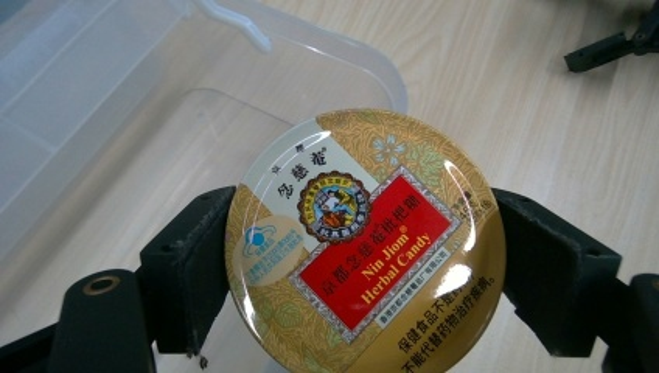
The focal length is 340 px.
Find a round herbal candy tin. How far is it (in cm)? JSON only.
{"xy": [367, 244], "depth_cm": 8.1}
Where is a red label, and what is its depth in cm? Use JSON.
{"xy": [355, 272], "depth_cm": 7.9}
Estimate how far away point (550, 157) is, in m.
0.270
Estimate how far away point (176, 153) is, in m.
0.265
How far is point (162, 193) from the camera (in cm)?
25.3
